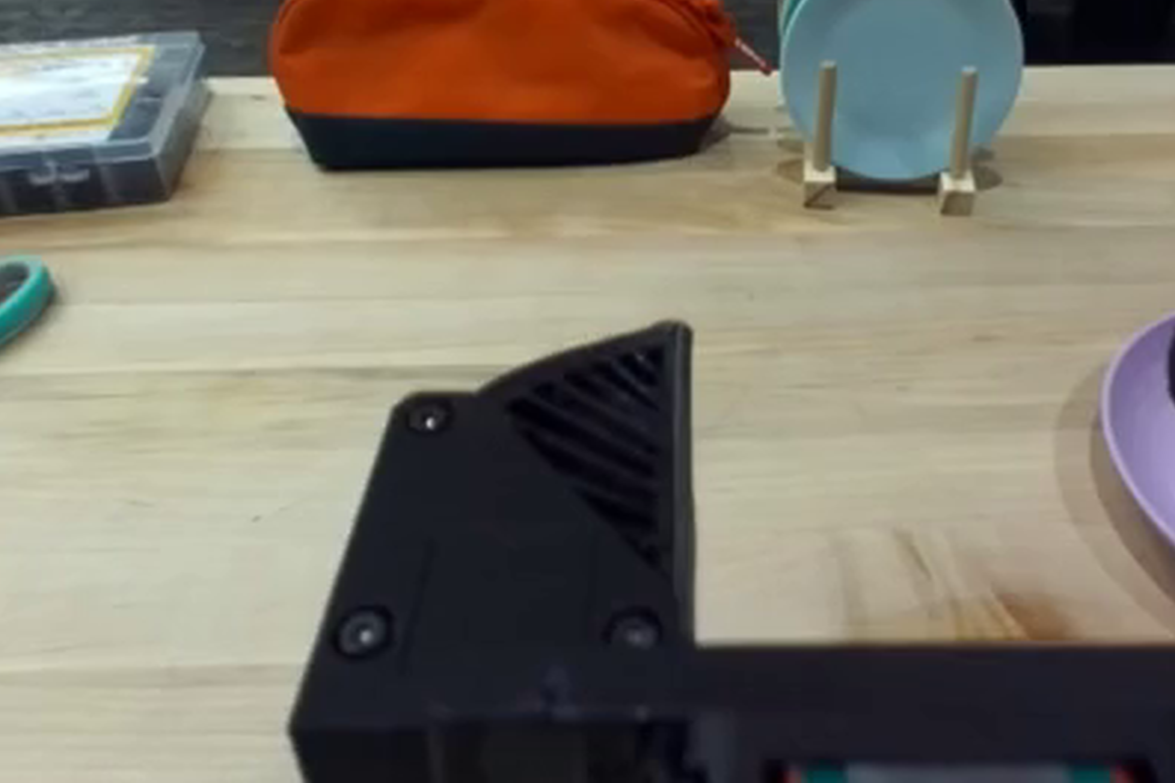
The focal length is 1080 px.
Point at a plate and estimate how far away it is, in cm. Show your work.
Position in the image: (906, 13)
Edge pixels: (781, 63), (1022, 63)
Span in pixels = 1022 − 781 = 241 px
Real span ≈ 11.4 cm
Depth = focal length × real span / span in pixels = 1080 × 11.4 / 241 = 51.1 cm
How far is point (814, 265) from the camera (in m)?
0.50
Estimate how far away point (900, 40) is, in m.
0.51
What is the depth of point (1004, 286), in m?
0.49
